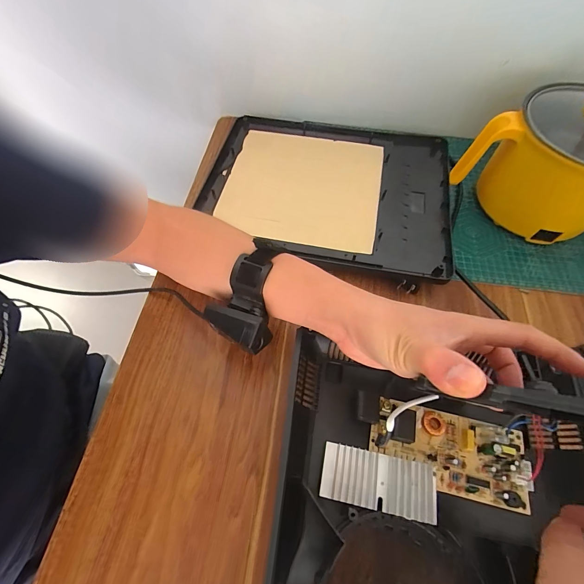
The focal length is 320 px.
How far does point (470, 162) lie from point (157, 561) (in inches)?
22.27

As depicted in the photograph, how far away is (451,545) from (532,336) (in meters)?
0.188

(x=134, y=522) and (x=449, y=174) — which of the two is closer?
(x=134, y=522)

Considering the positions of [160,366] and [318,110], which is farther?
[318,110]

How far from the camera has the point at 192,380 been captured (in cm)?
33.3

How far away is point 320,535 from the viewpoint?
25.6cm

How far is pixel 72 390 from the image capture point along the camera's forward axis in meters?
0.383

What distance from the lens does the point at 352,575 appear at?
0.254 m

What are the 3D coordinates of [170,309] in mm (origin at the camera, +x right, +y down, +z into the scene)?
(-150, 22, 378)

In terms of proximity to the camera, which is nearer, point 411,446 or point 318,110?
point 411,446

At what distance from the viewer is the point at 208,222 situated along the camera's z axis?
336mm

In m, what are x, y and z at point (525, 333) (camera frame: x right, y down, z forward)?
(0.169, 0.031, 0.237)

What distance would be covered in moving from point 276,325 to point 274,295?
3.55 inches

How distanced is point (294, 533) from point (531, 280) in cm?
42.5

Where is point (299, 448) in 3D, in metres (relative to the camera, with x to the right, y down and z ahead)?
(0.007, 0.148, 0.294)

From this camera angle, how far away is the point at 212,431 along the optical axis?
310 millimetres

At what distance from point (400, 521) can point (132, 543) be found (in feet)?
0.771

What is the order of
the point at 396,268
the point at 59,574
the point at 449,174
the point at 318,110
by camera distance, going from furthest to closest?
1. the point at 318,110
2. the point at 449,174
3. the point at 396,268
4. the point at 59,574

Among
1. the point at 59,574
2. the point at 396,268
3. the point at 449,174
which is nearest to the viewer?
the point at 59,574

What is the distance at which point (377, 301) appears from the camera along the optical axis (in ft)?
0.841

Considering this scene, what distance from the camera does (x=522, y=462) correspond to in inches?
11.81

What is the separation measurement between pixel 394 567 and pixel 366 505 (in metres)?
0.052

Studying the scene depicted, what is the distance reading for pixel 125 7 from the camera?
21.05 inches
